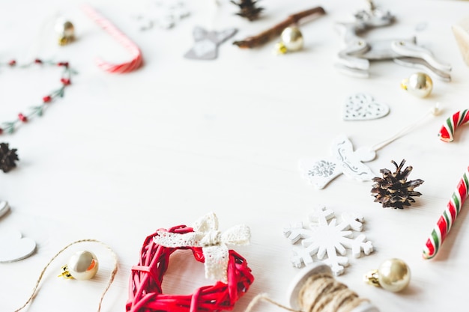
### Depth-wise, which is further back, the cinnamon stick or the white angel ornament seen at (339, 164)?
That would be the cinnamon stick.

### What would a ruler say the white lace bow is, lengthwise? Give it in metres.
around 0.091 metres

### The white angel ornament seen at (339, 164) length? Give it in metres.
Best guess, 0.083 metres.

